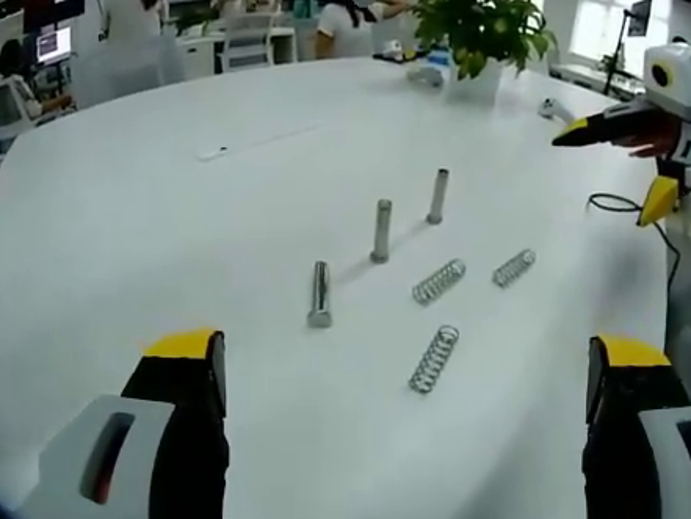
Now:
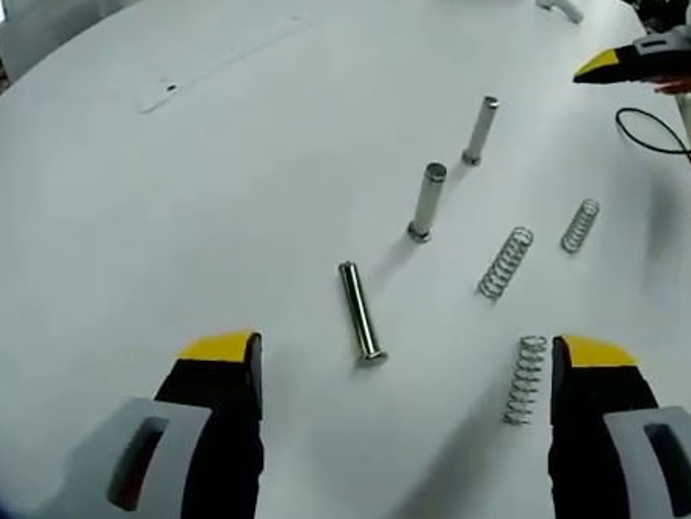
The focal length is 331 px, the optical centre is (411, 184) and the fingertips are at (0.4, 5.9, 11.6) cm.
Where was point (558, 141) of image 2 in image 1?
[516, 213]
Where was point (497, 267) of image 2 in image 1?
[430, 282]
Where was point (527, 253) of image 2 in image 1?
[458, 280]
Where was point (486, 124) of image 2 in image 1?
[442, 190]
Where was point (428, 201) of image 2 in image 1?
[381, 228]
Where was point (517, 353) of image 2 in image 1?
[434, 342]
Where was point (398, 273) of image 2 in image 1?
[356, 282]
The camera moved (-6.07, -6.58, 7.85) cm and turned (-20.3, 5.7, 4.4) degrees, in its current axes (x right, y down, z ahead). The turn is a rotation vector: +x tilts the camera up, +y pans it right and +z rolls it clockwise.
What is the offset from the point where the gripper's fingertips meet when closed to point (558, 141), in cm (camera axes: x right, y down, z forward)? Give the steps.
Same point in image 1: (516, 213)
Lens distortion: too large to triangulate
Estimated depth ≈ 29.9 cm
Right of the camera ≈ 14.4 cm
Down from the camera ≈ -4.2 cm
Offset = (right, down, depth) − fingertips = (14.4, -4.2, 29.9) − (0.4, 5.9, 11.6) = (14.0, -10.1, 18.3) cm
Would closing now pinch that exact spot? no
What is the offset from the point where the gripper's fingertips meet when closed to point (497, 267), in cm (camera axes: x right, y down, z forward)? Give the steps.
Same point in image 1: (430, 282)
Lens distortion: small
Corrected for the turn = (430, 282) rotated by (20.3, -5.7, -4.4) degrees = (399, 162)
Disparity in y = 162 − 267 = -105 px
Pixels from centre = 162 − 184 = -22 px
Depth = (focal length × move down − pixels from centre × move ahead) / disparity = (331 × (-6.58) − (-22) × 7.85) / (-105) = (-2177.98 − (-172.7)) / (-105) = -2005.28 / (-105) = 19.1 cm
Right of the camera ≈ 5.2 cm
Down from the camera ≈ 5.0 cm
Offset = (right, down, depth) − fingertips = (5.2, 5.0, 19.1) − (0.4, 5.9, 11.6) = (4.8, -0.9, 7.5) cm
Would closing now pinch that exact spot? no
